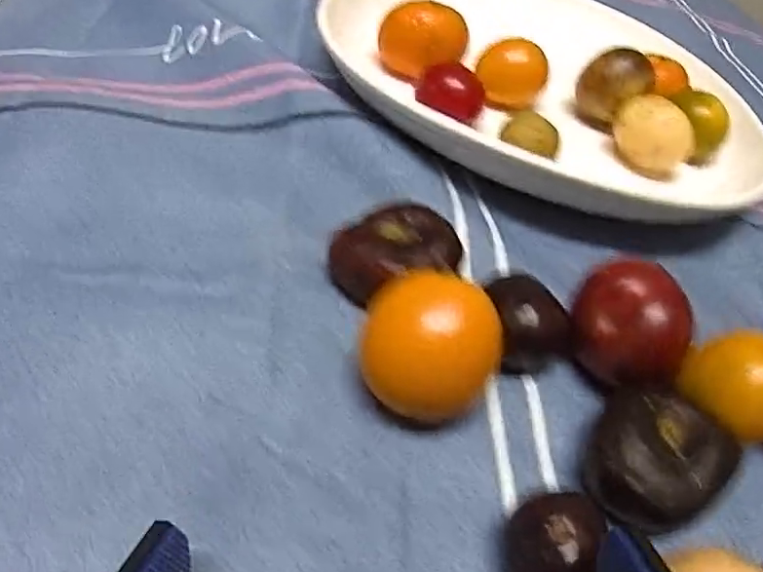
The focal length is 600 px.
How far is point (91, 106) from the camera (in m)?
0.23
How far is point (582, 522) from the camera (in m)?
0.13
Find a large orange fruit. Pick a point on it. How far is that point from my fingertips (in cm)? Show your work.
Where the fingertips would meet: pixel (390, 521), depth ~ 13.1 cm
Large orange fruit: pixel (430, 345), depth ~ 14.6 cm
Forward = object depth - fingertip depth = 14.6 - 13.1 = 1.5 cm
Right of the fingertips ~ 1.0 cm
Down from the fingertips ~ -4.0 cm
Straight-line distance = sqrt(forward**2 + right**2 + down**2) = sqrt(1.5**2 + 1.0**2 + (-4.0)**2) = 4.4 cm
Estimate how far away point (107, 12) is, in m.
0.30
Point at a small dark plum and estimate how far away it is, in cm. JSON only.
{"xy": [551, 550], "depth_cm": 12.7}
